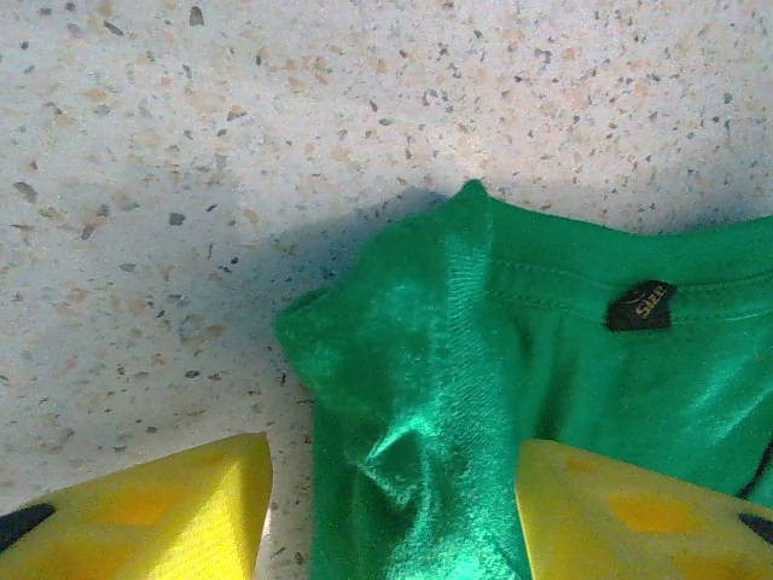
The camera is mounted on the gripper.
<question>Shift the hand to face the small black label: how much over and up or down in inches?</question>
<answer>2.6 inches right, 0.4 inches up</answer>
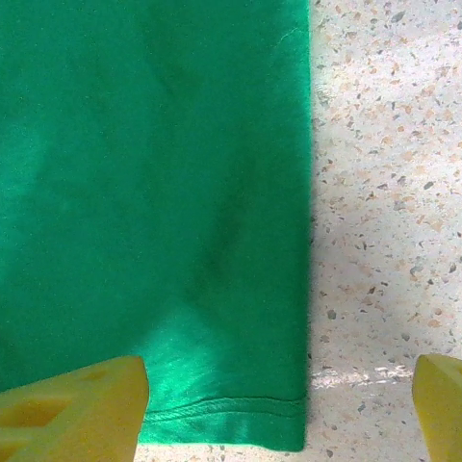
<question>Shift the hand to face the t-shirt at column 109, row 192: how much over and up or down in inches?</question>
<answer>2.8 inches left, 0.7 inches up</answer>
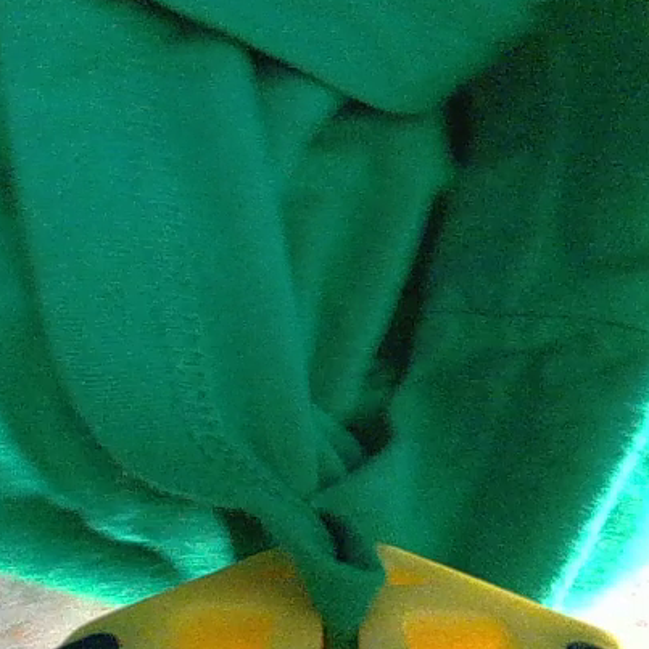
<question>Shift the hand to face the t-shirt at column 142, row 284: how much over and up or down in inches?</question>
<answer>1.3 inches left, 1.4 inches up</answer>
